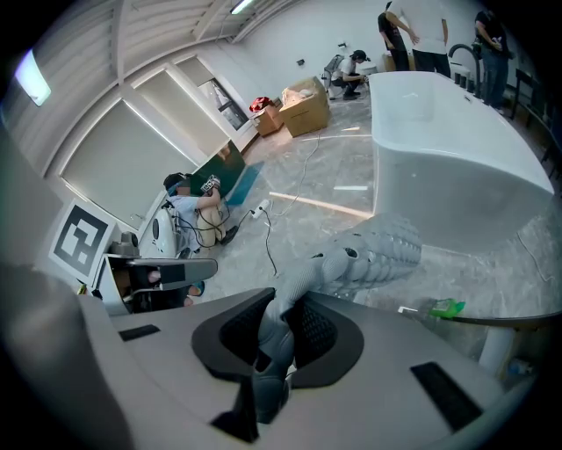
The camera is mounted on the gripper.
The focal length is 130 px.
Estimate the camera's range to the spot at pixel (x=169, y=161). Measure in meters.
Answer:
1.816 m
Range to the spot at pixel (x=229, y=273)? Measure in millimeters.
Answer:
1171 mm
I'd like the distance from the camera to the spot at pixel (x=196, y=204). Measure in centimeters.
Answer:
109.0 cm
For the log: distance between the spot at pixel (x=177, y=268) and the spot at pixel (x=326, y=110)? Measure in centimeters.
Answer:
239.3 cm
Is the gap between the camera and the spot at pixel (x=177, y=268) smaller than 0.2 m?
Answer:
yes
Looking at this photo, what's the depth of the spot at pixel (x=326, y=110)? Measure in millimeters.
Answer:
1540 mm
